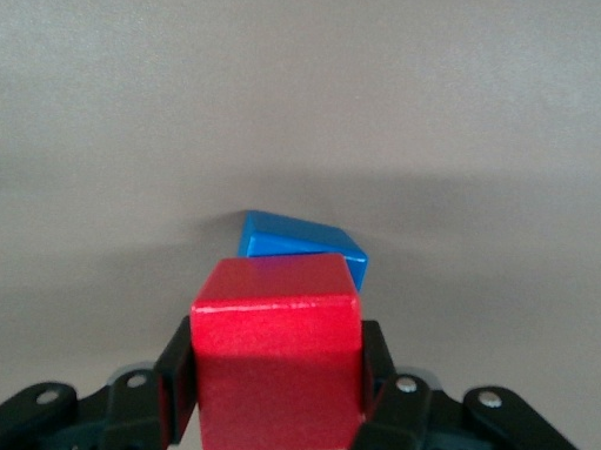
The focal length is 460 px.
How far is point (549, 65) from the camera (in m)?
0.24
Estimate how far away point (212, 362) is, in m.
0.14
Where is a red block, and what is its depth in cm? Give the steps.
Position in the image: (278, 364)
Edge pixels: (195, 360), (361, 350)
Apparent span = √((361 - 195)² + (360 - 350)²) = 166 px
Physical span ≈ 5.0 cm
Depth = focal length · physical span / apparent span = 460 · 5.0 / 166 = 13.9 cm
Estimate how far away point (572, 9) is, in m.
0.24
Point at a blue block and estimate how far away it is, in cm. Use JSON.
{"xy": [301, 243], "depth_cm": 18.9}
